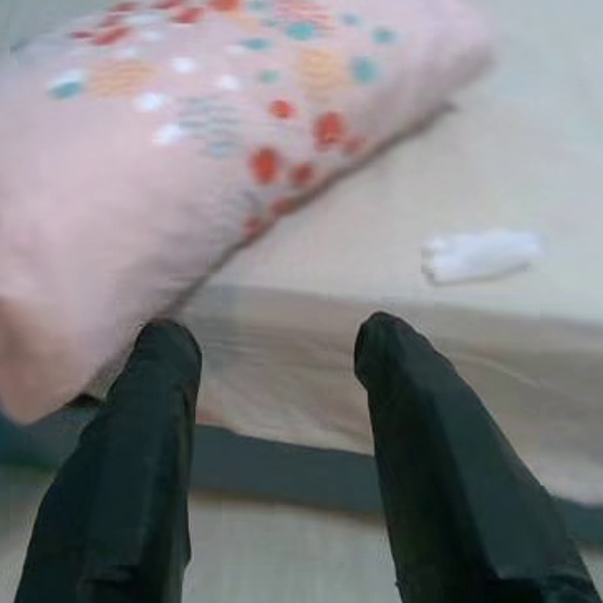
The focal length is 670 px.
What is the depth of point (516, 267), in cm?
60.1
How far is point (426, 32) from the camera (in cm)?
65.4
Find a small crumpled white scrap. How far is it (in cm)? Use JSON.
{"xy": [482, 254], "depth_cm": 61.0}
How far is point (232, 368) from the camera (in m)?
0.639
